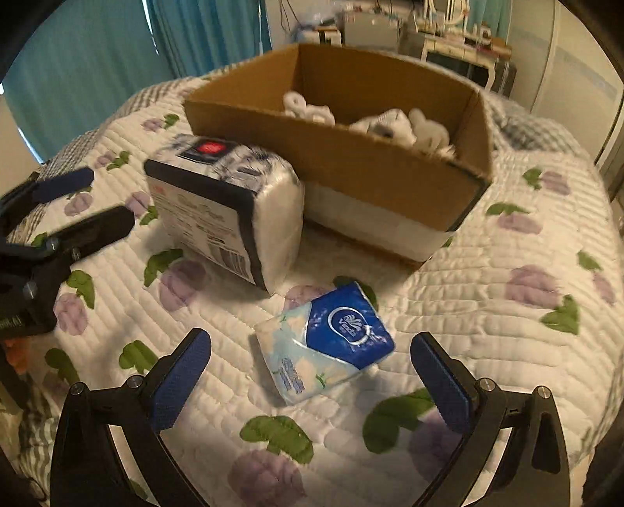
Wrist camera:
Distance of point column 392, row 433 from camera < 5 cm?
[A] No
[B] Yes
A
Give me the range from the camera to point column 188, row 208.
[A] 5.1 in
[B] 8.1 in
A
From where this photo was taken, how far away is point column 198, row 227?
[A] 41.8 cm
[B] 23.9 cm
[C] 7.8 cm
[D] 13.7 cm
D
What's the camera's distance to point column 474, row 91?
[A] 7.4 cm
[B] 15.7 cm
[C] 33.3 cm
B
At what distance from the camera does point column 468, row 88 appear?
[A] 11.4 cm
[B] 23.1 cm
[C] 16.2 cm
C
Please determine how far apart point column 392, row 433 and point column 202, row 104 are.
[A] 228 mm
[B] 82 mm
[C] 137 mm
A
